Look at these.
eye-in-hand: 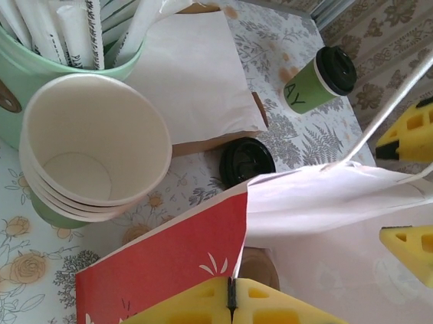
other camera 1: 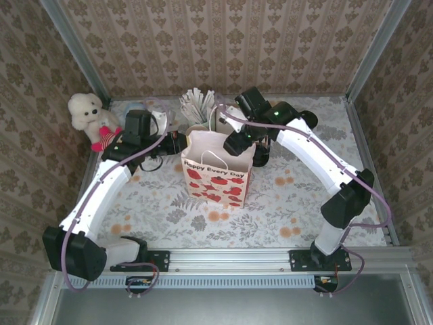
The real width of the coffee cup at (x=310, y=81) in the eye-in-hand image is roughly 0.07m.
